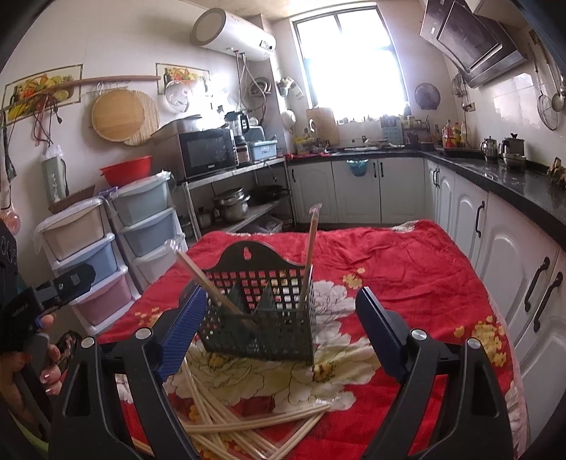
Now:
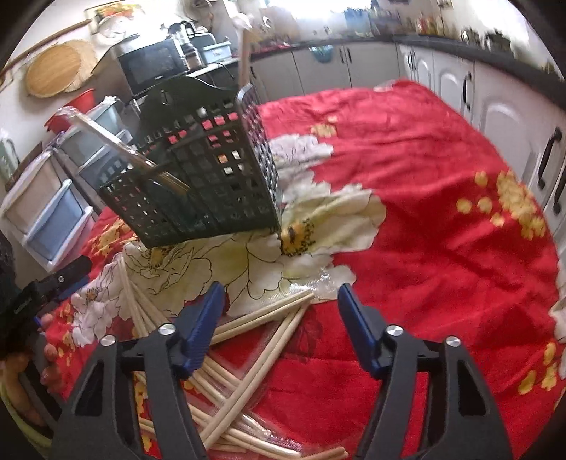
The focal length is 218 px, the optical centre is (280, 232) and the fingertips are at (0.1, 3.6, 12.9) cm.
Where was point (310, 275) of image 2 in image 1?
[328, 395]
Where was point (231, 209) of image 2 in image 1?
[283, 346]
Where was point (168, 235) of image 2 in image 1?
[229, 349]
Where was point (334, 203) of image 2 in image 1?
[351, 353]
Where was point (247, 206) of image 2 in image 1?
[294, 346]
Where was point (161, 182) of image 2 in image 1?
[240, 322]
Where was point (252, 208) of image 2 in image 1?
[297, 349]
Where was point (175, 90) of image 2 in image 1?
[256, 251]
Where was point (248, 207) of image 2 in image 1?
[295, 347]
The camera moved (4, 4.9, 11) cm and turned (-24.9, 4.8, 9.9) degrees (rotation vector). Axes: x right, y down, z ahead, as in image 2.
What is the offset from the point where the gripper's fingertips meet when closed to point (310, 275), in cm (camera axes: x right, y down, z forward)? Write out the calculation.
Match in image 1: (328, 395)
Lens distortion: too large to triangulate
Depth by eye ≈ 15.9 cm
Right of the camera = (x - centre x) × depth / focal length = (310 - 280) × 15.9 / 218 = 2.2 cm
Down from the camera = (y - centre y) × depth / focal length = (275 - 232) × 15.9 / 218 = 3.1 cm
Offset = (right, down, depth) - fingertips = (2.2, 3.1, 15.9) - (0.1, 3.6, 12.9) = (2.1, -0.5, 3.0) cm
If I closed now, would that point be between the fingertips? no
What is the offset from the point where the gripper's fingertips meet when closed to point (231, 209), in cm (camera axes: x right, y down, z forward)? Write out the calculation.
Match in image 1: (283, 346)
Lens distortion: too large to triangulate
Depth by eye ≈ 18.4 cm
Right of the camera ≈ -4.3 cm
Down from the camera ≈ -2.0 cm
Offset = (right, down, depth) - fingertips = (-4.3, -2.0, 18.4) - (0.1, 3.6, 12.9) = (-4.4, -5.6, 5.5) cm
If I closed now, would that point be between the fingertips? no
